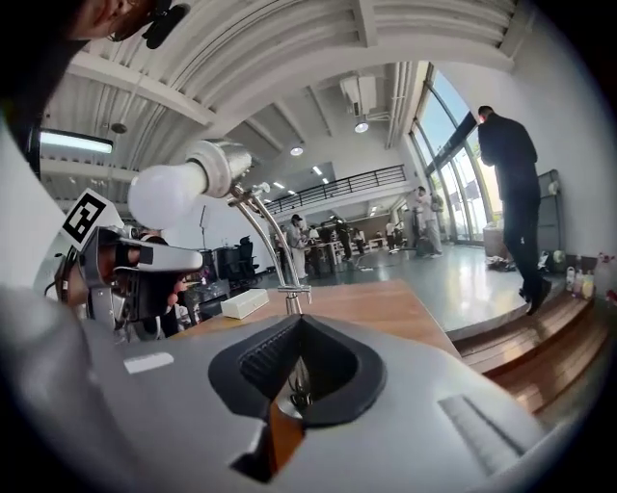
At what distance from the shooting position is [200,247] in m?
2.775

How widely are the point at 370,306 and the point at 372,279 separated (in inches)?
82.89

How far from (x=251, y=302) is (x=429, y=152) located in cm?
621.9

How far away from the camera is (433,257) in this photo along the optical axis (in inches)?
109.08

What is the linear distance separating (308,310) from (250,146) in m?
7.809

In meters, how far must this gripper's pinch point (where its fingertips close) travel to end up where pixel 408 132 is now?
7.245

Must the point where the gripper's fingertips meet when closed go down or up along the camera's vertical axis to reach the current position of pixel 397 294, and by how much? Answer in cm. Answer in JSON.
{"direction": "down", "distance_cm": 21.5}

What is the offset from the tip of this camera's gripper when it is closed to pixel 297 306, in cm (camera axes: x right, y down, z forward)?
(-0.6, 5.4, 12.5)

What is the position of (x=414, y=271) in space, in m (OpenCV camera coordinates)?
(2.039, 0.527, 2.330)

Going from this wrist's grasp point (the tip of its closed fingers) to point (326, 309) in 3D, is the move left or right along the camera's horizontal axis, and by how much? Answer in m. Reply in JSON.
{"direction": "right", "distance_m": 0.112}

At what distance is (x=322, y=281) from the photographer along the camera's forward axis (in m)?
2.978

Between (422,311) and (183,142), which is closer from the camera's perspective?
(422,311)

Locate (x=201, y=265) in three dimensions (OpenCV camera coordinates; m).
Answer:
(-0.127, 0.027, 0.155)

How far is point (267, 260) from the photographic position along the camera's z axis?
5.536 meters

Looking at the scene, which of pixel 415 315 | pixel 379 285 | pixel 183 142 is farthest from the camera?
pixel 183 142

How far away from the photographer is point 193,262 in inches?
5.81

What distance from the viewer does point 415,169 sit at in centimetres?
433.9

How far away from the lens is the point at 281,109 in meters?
4.418

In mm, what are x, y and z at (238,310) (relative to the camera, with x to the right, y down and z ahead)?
(-337, 344, 665)

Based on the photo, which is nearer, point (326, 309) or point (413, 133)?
point (326, 309)

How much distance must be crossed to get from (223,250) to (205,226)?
988 millimetres

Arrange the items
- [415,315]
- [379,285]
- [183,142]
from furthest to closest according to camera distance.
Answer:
[183,142] → [379,285] → [415,315]

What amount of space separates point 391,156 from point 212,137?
22.575 feet

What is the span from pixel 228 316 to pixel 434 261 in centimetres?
368.1

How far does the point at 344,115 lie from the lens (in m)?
4.923

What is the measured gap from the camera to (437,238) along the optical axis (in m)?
2.568

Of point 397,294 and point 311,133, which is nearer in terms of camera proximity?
point 397,294
